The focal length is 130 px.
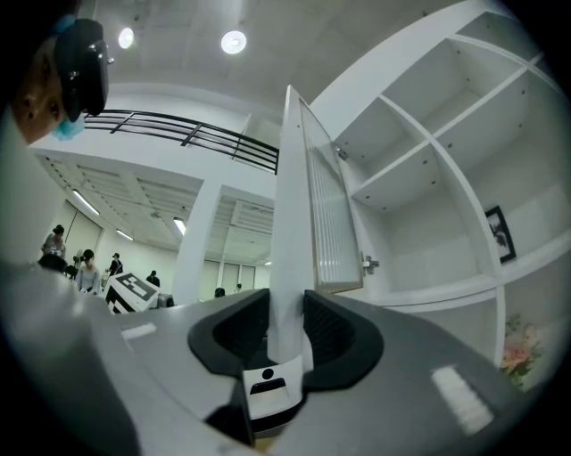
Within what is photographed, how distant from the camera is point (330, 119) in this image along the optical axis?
100.6 cm

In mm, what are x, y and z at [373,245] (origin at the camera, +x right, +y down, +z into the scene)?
(258, 64, 360)

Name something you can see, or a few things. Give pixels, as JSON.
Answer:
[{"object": "slatted panel", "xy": [328, 214]}]

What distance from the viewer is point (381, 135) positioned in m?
0.460

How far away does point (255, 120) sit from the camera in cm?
284.9

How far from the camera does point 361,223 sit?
0.368 metres

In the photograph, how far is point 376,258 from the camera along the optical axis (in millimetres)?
345

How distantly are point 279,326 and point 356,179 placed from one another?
53.6 centimetres

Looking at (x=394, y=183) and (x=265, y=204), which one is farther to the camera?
(x=265, y=204)

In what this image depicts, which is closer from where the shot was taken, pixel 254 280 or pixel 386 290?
pixel 386 290

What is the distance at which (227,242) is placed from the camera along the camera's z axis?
3534 millimetres

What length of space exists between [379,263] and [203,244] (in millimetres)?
1322

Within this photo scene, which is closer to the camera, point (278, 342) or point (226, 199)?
point (278, 342)

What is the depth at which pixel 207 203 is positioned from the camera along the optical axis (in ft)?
4.177

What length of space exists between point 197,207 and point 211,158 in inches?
27.37

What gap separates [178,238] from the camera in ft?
11.995

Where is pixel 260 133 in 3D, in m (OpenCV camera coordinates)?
(-0.729, -2.465, 3.201)

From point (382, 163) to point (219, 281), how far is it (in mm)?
6466
